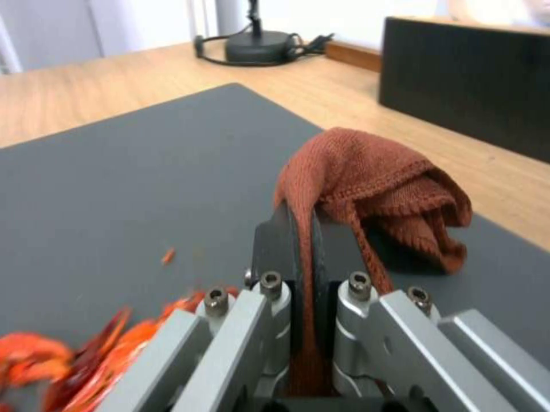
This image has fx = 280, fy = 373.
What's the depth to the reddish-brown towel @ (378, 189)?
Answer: 13.8 cm.
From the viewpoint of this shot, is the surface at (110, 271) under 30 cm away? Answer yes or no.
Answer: yes
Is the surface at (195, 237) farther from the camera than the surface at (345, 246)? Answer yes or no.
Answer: yes
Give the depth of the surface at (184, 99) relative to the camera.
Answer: 39.1 cm.
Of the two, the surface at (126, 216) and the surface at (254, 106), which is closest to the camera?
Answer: Looks like the surface at (126, 216).
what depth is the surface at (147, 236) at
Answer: Its depth is about 20.5 cm.
